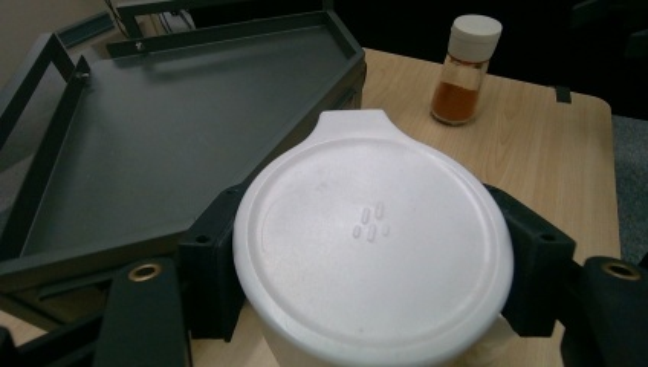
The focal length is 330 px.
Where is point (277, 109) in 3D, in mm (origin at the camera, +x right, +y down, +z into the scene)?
(-52, -82, 365)

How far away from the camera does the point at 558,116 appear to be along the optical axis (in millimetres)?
534

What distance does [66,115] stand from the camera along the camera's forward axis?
1.212 ft

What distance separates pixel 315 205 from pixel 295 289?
21 mm

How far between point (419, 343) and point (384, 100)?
549 mm

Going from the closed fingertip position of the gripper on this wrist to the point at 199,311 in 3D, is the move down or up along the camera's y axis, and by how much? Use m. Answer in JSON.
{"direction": "down", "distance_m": 0.021}

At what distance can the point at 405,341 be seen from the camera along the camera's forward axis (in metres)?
0.06

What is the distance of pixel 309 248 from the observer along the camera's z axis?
75 mm

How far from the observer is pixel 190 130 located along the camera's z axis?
34.9cm

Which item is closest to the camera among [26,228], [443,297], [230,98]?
[443,297]

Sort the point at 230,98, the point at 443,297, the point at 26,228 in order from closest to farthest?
the point at 443,297 < the point at 26,228 < the point at 230,98

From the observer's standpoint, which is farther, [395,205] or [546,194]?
[546,194]

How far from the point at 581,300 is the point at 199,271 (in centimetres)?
7.7

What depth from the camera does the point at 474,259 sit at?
0.237 feet

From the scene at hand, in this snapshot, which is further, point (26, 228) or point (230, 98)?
point (230, 98)

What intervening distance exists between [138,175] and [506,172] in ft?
1.46

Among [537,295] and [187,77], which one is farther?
[187,77]

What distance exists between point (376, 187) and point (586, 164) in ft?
1.69

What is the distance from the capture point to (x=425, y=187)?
0.08 metres

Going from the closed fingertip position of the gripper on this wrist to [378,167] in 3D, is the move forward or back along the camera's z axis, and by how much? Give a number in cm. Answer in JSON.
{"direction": "back", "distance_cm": 2.5}

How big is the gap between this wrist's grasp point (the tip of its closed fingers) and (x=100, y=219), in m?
0.26

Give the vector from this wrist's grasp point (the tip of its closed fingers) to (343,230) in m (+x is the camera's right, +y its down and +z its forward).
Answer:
(-0.005, 0.003, -0.036)

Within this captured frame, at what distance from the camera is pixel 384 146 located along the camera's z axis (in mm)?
93

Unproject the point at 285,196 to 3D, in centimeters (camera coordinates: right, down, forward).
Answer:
(-1.0, 0.3, 8.3)

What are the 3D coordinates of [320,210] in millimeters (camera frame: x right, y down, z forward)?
(-1, 6, 81)

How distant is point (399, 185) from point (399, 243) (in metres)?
0.02

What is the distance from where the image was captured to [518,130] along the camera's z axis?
0.51m
